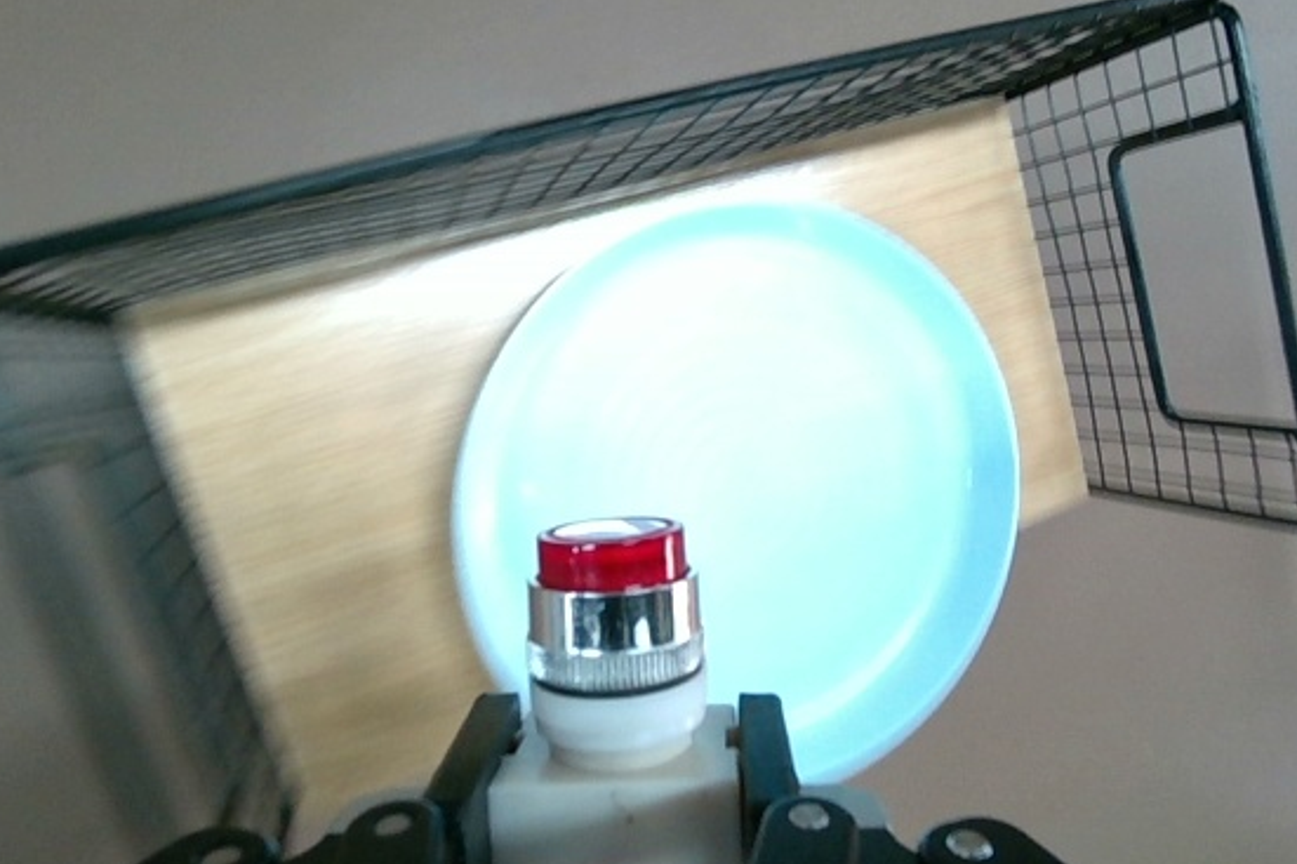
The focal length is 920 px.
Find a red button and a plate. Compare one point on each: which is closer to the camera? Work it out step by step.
Red button: pixel (613, 554), depth ≈ 14.2 cm
Plate: pixel (763, 377), depth ≈ 30.4 cm
Depths: 14.2 < 30.4
Closer: red button
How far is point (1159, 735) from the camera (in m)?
0.564
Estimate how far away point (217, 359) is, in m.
0.254
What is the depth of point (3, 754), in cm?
37.9
